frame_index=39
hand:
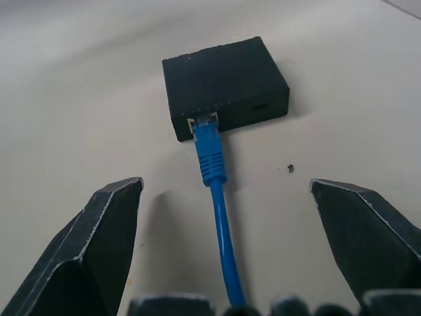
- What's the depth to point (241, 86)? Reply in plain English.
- That's 12.2 cm.
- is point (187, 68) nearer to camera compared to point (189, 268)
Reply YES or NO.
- NO
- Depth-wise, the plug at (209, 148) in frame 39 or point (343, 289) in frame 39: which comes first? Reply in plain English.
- It looks like point (343, 289) in frame 39 is nearer.
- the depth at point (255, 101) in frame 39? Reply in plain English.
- Point (255, 101) in frame 39 sits about 11.9 cm away.
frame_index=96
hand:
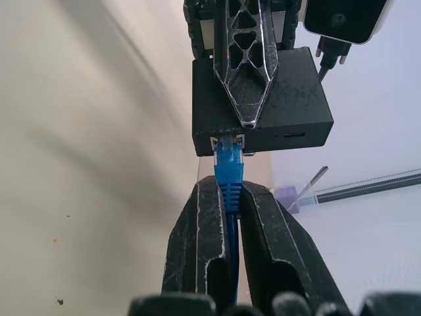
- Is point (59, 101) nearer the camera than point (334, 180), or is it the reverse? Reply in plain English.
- Point (59, 101) is nearer the lens.
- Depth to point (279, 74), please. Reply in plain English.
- Roughly 11.2 cm from the viewpoint.
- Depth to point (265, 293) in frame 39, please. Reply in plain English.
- 8.6 cm.
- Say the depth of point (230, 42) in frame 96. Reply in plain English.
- Its depth is about 10.7 cm.
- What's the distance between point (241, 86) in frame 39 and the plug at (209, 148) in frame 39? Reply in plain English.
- approx 3.4 cm
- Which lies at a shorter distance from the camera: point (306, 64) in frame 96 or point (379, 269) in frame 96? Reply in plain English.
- I'd say point (306, 64) in frame 96.
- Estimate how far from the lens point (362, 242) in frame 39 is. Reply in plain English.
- Approximately 7.0 cm.
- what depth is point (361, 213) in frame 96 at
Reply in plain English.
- Maybe 73.8 cm.
